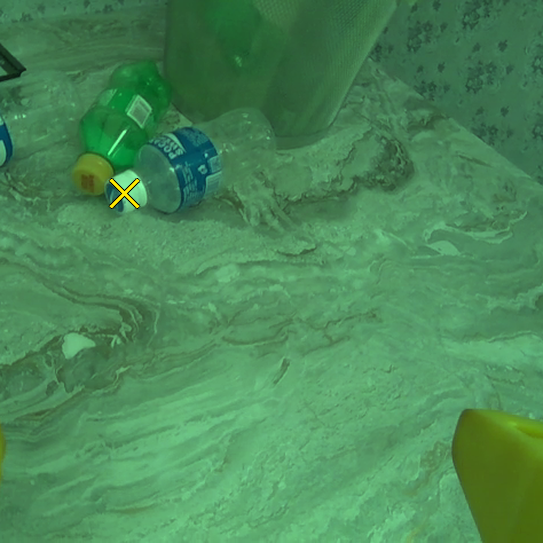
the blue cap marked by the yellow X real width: 3 centimetres
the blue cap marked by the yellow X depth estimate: 34 centimetres
